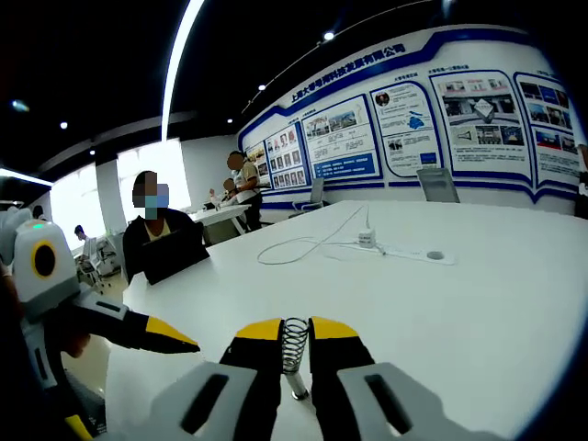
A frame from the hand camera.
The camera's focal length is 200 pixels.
Estimate how far from the lens point (329, 138) is. 2.47 m or so.
How far is point (396, 145) from where the picture was taken? Somewhere near 1.80 m.
which one closer to camera, point (369, 209) or point (322, 158)? Point (369, 209) sits closer.
dist point (242, 110) to point (426, 140)? Roughly 3.94 m in a straight line.
depth from camera for point (242, 110) Depth: 3.80 m.
Between point (329, 138) and point (396, 145), what's the distance? Best guess: 0.99 m.
